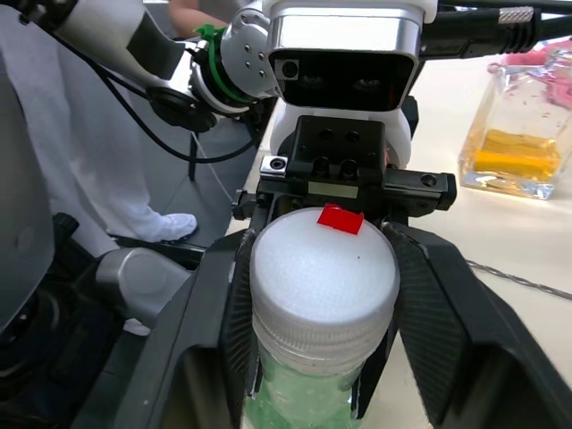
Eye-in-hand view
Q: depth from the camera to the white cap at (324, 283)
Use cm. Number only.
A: 8.1
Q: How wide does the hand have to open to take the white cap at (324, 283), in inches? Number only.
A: 1.4
